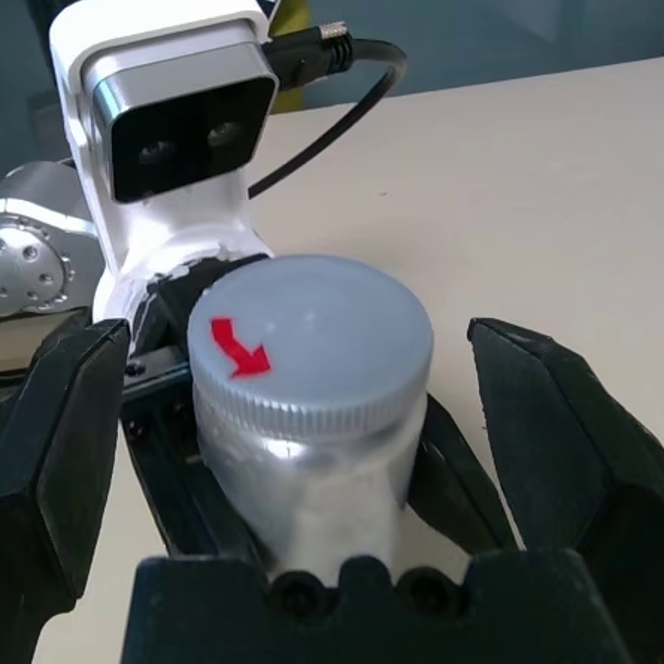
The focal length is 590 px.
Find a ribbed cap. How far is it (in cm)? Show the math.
Pixel: (312, 346)
Edge pixels: (190, 354), (432, 342)
Size in pixels = sqrt((432 - 190)^2 + (354 - 342)^2) = 242 px
Physical size ≈ 4.8 cm
Distance = focal length * physical size / size in pixels = 590 * 4.8 / 242 = 11.7 cm
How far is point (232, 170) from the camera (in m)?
0.17
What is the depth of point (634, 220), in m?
0.42
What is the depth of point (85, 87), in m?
0.15
